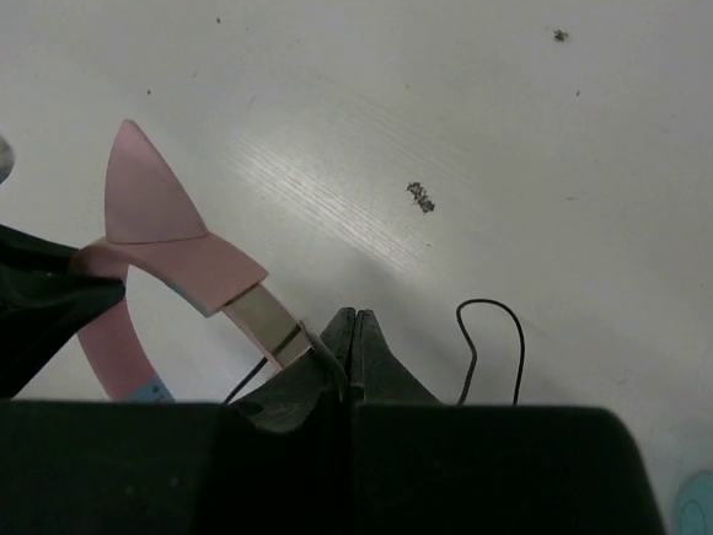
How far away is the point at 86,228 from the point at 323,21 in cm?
28.9

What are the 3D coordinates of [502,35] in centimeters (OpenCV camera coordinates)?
(11.8, -18.8, 37.9)

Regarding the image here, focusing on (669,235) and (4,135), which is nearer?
(669,235)

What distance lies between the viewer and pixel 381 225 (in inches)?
15.52

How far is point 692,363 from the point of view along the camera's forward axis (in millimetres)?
337

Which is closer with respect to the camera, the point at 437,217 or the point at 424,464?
the point at 424,464

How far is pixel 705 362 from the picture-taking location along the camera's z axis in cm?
33.6

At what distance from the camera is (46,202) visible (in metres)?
0.469

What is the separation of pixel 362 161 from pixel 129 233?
247 millimetres

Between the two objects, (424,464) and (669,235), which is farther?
(669,235)

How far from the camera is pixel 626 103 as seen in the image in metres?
0.356

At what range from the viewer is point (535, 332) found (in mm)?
363

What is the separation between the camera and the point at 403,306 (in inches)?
15.24

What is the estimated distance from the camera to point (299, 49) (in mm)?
418

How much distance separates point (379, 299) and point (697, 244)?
241 mm

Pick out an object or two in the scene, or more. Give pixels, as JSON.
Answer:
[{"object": "cable", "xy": [523, 347]}]

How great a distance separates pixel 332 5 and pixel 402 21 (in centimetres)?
6.5

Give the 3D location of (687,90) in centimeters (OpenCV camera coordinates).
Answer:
(24.9, -13.3, 34.6)
